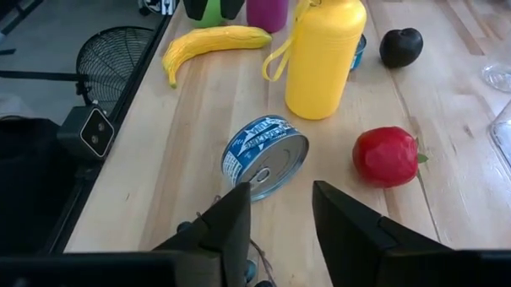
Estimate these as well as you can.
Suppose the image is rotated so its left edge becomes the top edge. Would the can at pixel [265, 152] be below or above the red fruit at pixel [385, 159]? above
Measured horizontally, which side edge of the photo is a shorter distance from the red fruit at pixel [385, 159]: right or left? right
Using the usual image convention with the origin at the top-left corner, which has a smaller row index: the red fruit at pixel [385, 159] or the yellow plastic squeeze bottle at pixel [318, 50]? the yellow plastic squeeze bottle
